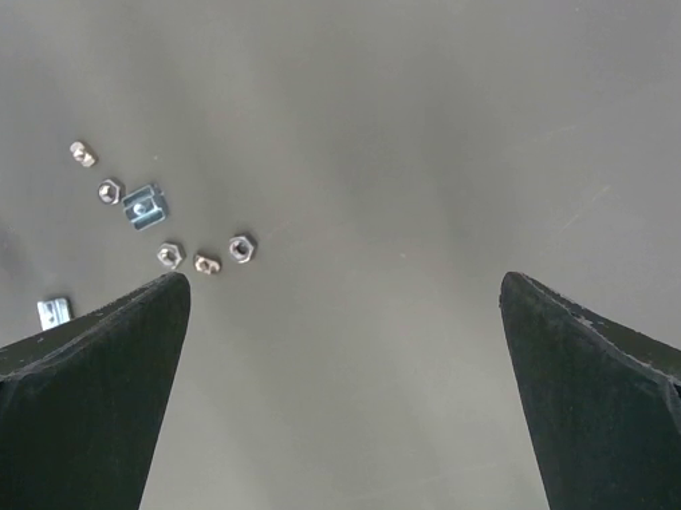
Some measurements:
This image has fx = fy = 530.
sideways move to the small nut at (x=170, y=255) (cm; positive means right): -10
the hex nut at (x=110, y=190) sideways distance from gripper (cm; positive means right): -13
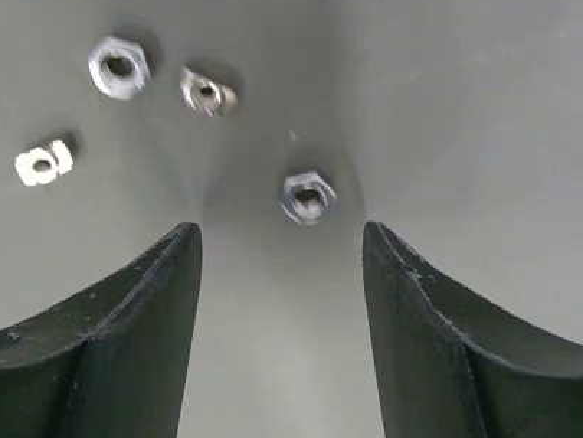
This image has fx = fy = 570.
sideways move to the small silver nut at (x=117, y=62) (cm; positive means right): -4
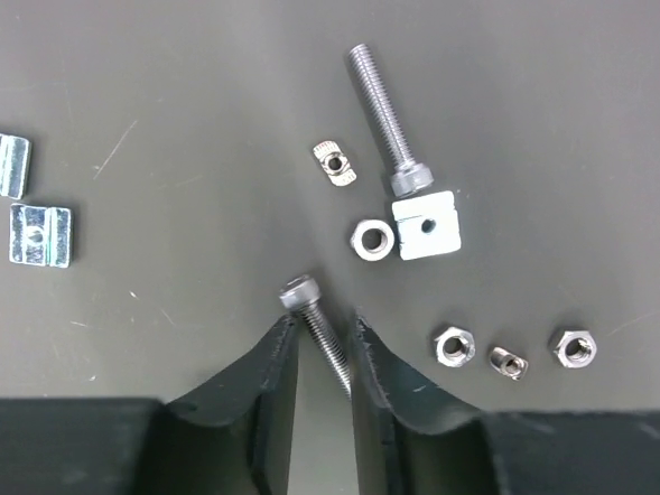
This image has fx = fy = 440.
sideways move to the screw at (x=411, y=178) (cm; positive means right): 3
